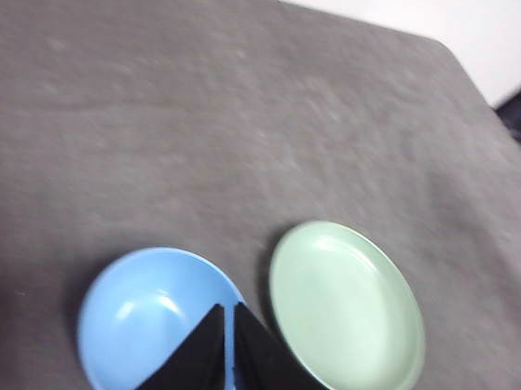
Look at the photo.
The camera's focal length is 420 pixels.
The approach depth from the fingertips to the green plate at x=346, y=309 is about 305 millimetres.
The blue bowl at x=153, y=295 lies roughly 264 millimetres from the fingertips.
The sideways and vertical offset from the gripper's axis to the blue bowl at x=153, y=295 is 69 millimetres left and 128 millimetres down.
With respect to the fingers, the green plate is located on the right.
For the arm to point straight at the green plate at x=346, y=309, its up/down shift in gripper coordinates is 197 millimetres down.
